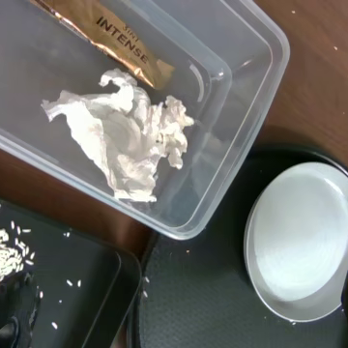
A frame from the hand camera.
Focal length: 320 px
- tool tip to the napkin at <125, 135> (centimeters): 19.4
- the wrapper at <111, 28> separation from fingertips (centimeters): 24.6
